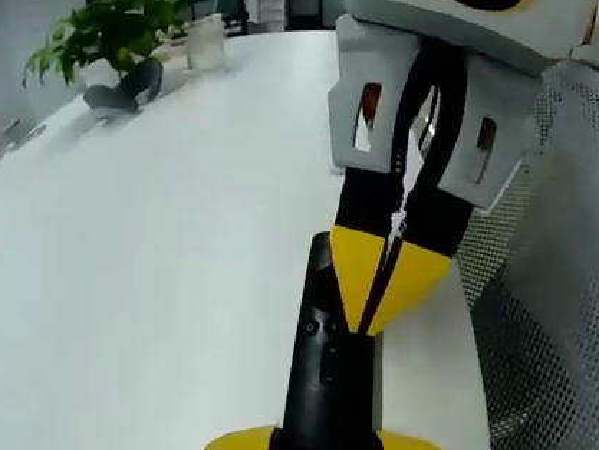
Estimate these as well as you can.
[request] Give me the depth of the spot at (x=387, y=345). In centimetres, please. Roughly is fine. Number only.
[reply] 14
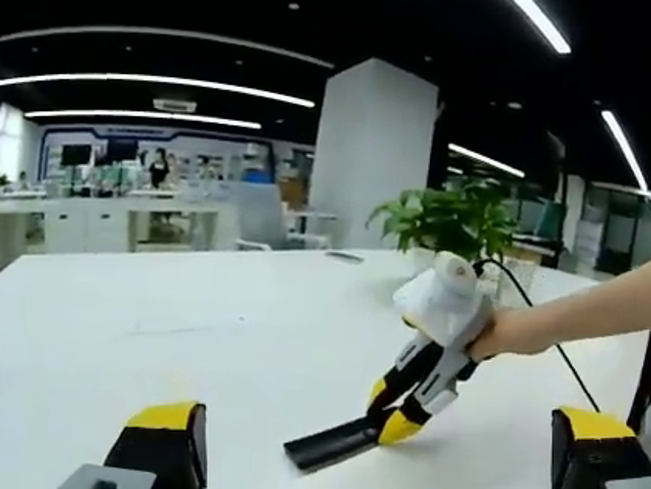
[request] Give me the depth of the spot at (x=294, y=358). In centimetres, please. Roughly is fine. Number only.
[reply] 48
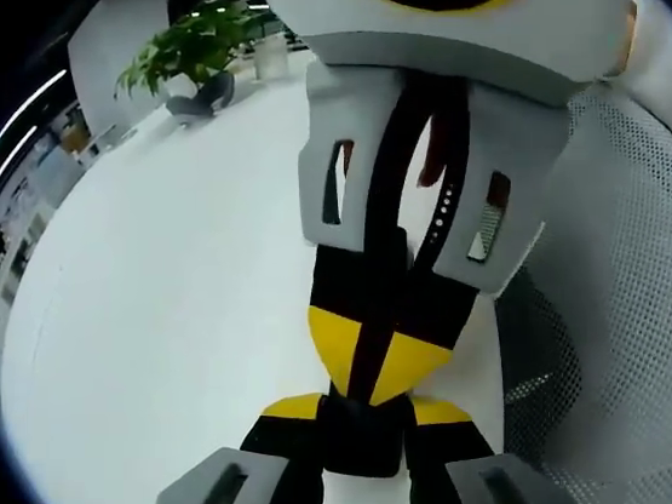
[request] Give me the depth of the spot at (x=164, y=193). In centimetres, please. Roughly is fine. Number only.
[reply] 28
